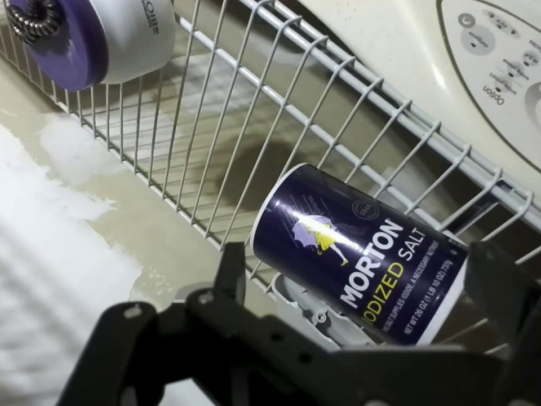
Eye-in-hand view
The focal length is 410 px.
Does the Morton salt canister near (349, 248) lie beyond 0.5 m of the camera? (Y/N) N
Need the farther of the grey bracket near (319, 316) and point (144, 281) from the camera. point (144, 281)
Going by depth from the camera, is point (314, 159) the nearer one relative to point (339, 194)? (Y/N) N
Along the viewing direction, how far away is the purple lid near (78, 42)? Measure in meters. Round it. 0.30 m
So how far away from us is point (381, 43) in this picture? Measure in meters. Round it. 0.46 m
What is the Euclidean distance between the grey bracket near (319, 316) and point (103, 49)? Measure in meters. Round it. 0.30 m
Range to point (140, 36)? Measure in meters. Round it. 0.32 m
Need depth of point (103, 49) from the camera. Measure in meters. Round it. 0.31 m
